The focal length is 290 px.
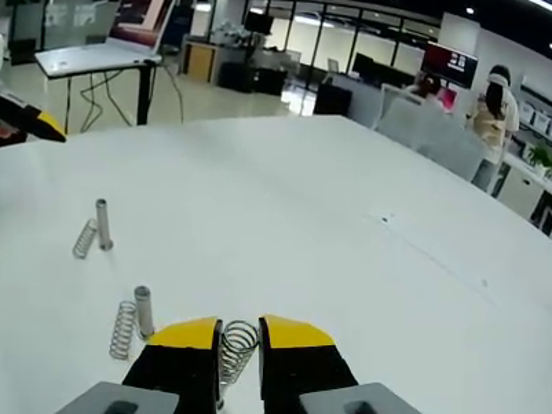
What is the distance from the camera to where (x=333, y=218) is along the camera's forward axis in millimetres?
447

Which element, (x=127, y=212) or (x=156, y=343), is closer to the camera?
(x=156, y=343)

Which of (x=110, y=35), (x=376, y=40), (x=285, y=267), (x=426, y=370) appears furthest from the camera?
(x=376, y=40)

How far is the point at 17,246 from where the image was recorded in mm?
223

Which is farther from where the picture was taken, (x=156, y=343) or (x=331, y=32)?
(x=331, y=32)

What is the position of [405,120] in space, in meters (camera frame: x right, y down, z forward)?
(0.548, -0.347, 1.092)

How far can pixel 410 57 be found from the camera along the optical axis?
451.7 cm

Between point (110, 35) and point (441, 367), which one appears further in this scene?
point (110, 35)

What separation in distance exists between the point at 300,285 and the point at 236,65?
5.042 metres

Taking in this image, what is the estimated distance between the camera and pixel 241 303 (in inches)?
10.55

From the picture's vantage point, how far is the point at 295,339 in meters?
0.091

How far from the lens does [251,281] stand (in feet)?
0.972

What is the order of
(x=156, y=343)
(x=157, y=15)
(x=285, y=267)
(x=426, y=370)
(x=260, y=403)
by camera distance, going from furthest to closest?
(x=157, y=15) → (x=285, y=267) → (x=426, y=370) → (x=260, y=403) → (x=156, y=343)

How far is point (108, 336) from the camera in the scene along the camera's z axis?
0.193 meters

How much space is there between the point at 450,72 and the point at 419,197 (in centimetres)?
305.4

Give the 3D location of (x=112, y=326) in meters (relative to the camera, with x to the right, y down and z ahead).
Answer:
(-0.133, 0.104, 0.202)

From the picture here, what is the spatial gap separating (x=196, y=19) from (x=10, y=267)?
599.4 cm

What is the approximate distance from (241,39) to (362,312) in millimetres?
5366

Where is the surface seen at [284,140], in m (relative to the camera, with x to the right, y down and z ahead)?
(0.023, -0.164, 0.713)

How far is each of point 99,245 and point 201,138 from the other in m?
0.386

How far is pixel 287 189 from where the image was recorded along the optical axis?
49.1 cm

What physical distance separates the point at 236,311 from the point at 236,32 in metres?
5.428

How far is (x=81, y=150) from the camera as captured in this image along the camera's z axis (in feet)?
1.436
